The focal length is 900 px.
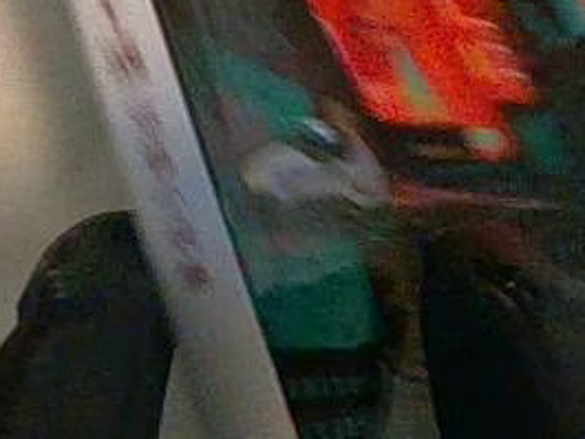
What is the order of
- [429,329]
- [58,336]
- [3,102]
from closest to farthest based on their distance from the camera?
[58,336] < [429,329] < [3,102]

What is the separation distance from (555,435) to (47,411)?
3.7 cm

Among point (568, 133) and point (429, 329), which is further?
point (568, 133)

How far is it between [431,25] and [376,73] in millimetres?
13

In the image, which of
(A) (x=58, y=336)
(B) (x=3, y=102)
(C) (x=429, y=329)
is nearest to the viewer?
(A) (x=58, y=336)

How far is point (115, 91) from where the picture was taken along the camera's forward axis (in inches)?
3.73

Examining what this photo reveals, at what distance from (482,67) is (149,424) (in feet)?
0.229

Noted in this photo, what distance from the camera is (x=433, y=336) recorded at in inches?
3.55

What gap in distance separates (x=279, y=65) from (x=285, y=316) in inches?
1.17

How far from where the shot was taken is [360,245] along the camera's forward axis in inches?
3.85

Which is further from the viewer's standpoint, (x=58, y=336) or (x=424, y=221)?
(x=424, y=221)

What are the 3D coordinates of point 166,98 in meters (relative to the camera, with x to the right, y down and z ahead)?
(-0.013, -0.013, 0.094)

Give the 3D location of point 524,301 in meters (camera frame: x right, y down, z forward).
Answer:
(0.019, 0.007, 0.077)

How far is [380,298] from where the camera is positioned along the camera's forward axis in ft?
0.314

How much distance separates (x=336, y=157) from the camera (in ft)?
0.331

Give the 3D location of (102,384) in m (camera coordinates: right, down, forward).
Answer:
(-0.015, 0.013, 0.068)

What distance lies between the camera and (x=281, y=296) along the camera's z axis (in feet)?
0.296

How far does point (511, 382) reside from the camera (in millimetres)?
73

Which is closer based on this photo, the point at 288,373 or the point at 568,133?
the point at 288,373

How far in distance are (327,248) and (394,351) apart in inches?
0.49

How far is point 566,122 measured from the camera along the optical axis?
0.405 feet

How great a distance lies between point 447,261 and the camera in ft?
0.283

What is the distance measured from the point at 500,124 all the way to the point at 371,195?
26 millimetres
